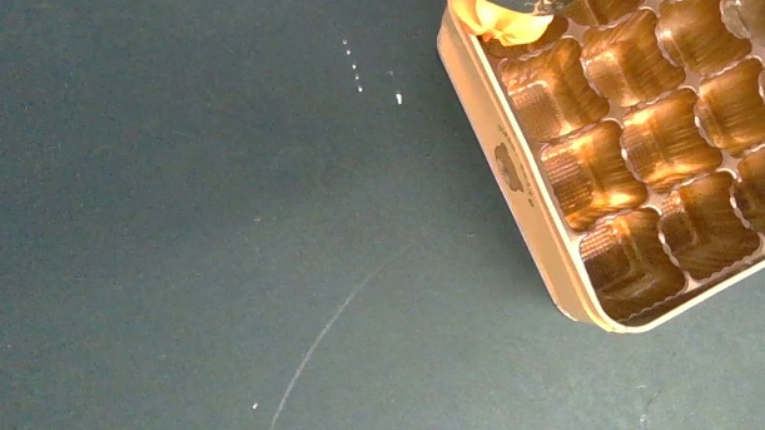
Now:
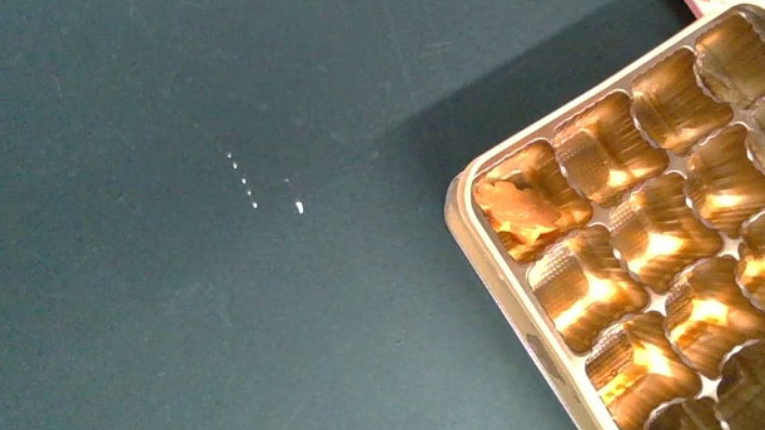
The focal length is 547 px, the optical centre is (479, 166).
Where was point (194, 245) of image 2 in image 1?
[299, 112]
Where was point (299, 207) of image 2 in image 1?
[392, 99]
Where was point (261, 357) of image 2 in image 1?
[339, 219]
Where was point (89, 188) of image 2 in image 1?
[220, 48]
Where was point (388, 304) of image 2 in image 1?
[455, 196]
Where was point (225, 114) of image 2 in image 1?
[343, 10]
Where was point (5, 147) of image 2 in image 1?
[158, 1]
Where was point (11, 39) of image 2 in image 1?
out of view
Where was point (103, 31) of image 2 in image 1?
out of view
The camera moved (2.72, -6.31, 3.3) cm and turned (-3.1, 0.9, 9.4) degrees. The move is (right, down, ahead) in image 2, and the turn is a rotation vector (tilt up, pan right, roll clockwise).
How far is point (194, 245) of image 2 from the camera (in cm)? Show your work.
Same point in image 1: (299, 112)
Lens distortion: small
Without the rotation = (299, 112) rotated by (3.1, -0.9, -9.4) degrees = (280, 113)
Parallax in y = 113 - 245 = -132 px
Pixels from centre = 113 - 166 = -53 px
Depth = (focal length * move down - pixels from centre * move ahead) / parallax = (547 * (-6.31) - (-53) * 3.3) / (-132) = (-3451.57 - (-174.9)) / (-132) = -3276.67 / (-132) = 24.8 cm
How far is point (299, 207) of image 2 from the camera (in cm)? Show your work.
Same point in image 1: (392, 99)
Lens distortion: small
Without the rotation = (392, 99) rotated by (3.1, -0.9, -9.4) degrees = (370, 85)
Parallax in y = 85 - 207 = -122 px
Pixels from centre = 85 - 166 = -81 px
Depth = (focal length * move down - pixels from centre * move ahead) / parallax = (547 * (-6.31) - (-81) * 3.3) / (-122) = (-3451.57 - (-267.3)) / (-122) = -3184.27 / (-122) = 26.1 cm
